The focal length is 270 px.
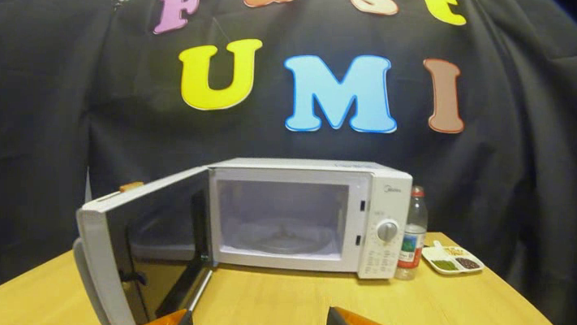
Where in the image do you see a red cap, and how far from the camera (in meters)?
[419, 192], 0.471 meters

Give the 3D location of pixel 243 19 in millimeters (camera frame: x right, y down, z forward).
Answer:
(-150, -641, 870)

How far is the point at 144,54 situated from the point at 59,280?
98.6 centimetres

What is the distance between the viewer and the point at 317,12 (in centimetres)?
82.3

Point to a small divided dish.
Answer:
(452, 259)

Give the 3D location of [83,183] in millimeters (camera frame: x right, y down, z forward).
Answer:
(-844, 55, 865)

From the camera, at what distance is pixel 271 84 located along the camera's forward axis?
0.849 metres

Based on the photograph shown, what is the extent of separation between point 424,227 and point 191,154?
2.477ft

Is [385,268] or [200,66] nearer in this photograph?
[385,268]

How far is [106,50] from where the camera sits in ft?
2.961

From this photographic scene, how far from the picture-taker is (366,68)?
2.605 ft

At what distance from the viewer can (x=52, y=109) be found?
69.1 cm

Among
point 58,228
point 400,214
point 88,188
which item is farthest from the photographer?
point 88,188

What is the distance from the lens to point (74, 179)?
0.815m

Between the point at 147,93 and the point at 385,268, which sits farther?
the point at 147,93

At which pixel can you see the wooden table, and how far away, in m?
(262, 317), 0.338 m

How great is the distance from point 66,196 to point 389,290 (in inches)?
44.42

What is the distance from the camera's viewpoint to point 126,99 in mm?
894

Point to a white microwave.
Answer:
[307, 219]

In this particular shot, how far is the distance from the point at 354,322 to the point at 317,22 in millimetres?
983

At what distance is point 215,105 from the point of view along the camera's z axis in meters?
0.871
